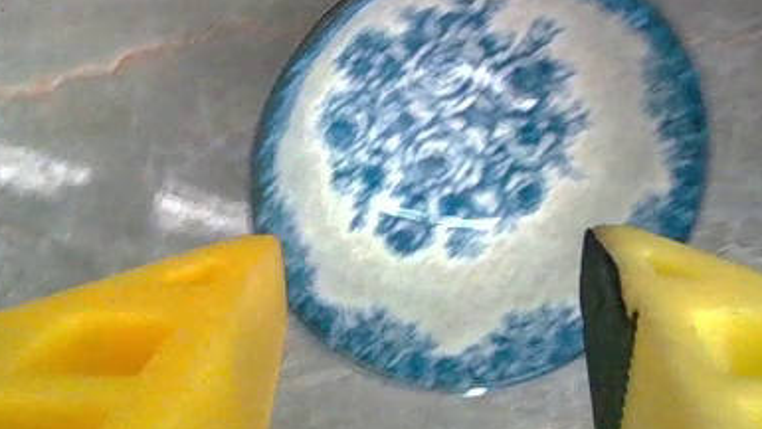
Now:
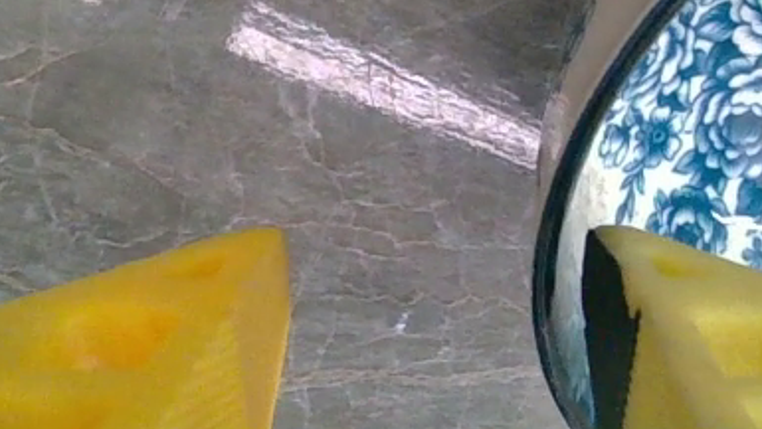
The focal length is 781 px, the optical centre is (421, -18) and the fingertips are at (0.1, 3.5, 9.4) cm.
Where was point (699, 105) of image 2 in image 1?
[399, 154]
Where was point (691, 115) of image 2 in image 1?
[395, 161]
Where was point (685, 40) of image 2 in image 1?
[378, 114]
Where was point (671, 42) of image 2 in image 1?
[368, 116]
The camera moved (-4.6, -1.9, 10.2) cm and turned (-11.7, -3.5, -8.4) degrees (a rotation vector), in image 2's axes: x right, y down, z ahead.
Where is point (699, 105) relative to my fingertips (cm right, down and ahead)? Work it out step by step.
Same point in image 1: (399, 154)
Lens distortion: small
Without the rotation = (399, 154) rotated by (11.7, 3.5, 8.4) degrees = (434, -9)
Disparity in x = 434 − 699 = -265 px
Pixels from centre = 434 − 421 = 13 px
Depth = (focal length × move right − pixels from centre × move ahead) ÷ disparity = (781 × (-4.6) − 13 × 10.2) ÷ (-265) = (-3592.6 − 132.6) ÷ (-265) = -3725.2 ÷ (-265) = 14.1 cm
Right of the camera = (x − centre x) × depth ÷ focal length = (699 − 421) × 14.1 ÷ 781 = 5.0 cm
Down from the camera = (y − centre y) × depth ÷ focal length = (105 − (-18)) × 14.1 ÷ 781 = 2.2 cm
Offset = (right, down, depth) − fingertips = (5.0, 2.2, 14.1) − (0.1, 3.5, 9.4) = (4.9, -1.3, 4.7) cm
Is that point where the fingertips would close? no
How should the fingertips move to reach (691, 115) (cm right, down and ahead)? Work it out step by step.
Same point in image 1: (395, 161)
Lens distortion: small
Without the rotation = (395, 161) rotated by (11.7, 3.5, 8.4) degrees = (429, -3)
Disparity in x = 429 − 691 = -262 px
Pixels from centre = 429 − 421 = 8 px
Depth = (focal length × move right − pixels from centre × move ahead) ÷ disparity = (781 × (-4.6) − 8 × 10.2) ÷ (-262) = (-3592.6 − 81.6) ÷ (-262) = -3674.2 ÷ (-262) = 14.0 cm
Right of the camera = (x − centre x) × depth ÷ focal length = (691 − 421) × 14.0 ÷ 781 = 4.8 cm
Down from the camera = (y − centre y) × depth ÷ focal length = (115 − (-18)) × 14.0 ÷ 781 = 2.4 cm
Offset = (right, down, depth) − fingertips = (4.8, 2.4, 14.0) − (0.1, 3.5, 9.4) = (4.7, -1.1, 4.6) cm
Is that point where the fingertips would close? no
